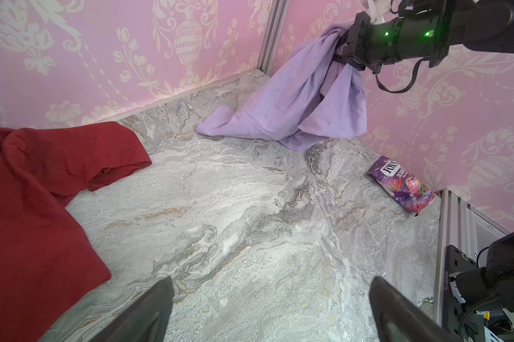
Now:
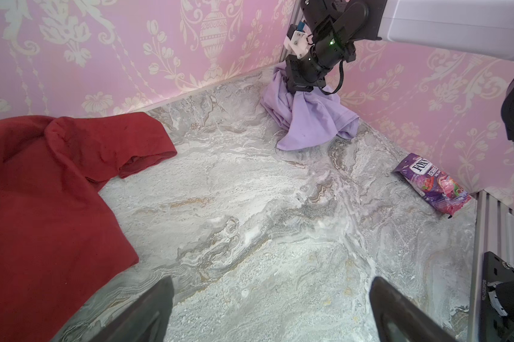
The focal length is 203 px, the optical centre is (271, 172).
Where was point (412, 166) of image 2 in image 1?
[382, 168]
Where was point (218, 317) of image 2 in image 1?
[196, 328]
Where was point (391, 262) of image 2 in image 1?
[364, 261]
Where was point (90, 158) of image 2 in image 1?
[55, 171]
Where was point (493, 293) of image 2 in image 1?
[454, 283]
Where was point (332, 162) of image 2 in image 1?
[309, 167]
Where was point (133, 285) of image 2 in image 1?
[106, 302]
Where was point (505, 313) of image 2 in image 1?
[463, 300]
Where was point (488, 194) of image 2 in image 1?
[449, 192]
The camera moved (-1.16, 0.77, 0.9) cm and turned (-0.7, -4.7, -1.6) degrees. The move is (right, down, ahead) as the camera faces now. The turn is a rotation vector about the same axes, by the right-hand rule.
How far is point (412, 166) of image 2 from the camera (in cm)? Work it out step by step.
Same point in image 1: (382, 168)
Lens distortion: small
Corrected for the turn = (382, 168) rotated by (0.7, 4.7, 1.6) degrees = (405, 169)
Shift in x = 405 - 412 = -7 px, too small to triangulate
Estimated depth ~ 51.2 cm
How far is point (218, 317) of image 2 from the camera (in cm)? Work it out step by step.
Same point in image 1: (196, 328)
Lens distortion: small, but non-square pixels can throw off triangulation
Estimated depth ~ 26.8 cm
